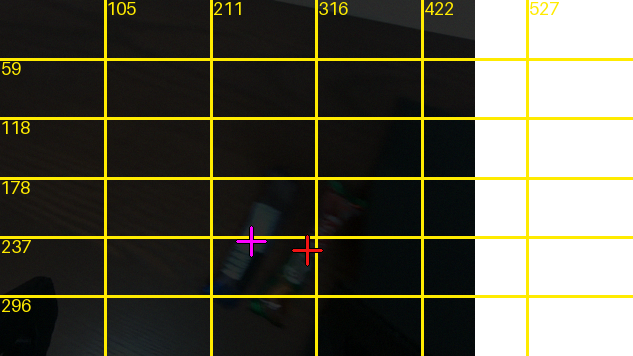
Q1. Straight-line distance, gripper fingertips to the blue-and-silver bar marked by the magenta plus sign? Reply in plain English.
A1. That's about 20.3 cm.

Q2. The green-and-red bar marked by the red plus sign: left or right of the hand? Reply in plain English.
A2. Right, I think.

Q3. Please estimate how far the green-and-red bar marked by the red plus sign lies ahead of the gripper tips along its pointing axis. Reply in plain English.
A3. 15.5 cm along the approach axis.

